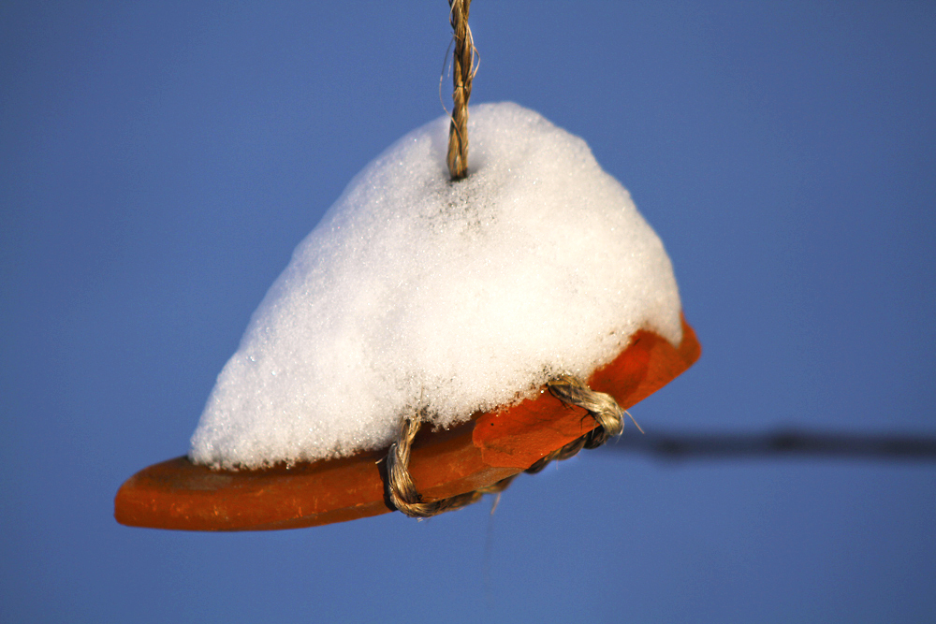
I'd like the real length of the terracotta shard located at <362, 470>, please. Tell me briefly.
Around 10.5 cm, longest side.
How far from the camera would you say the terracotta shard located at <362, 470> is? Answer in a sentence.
That's 12.6 cm.
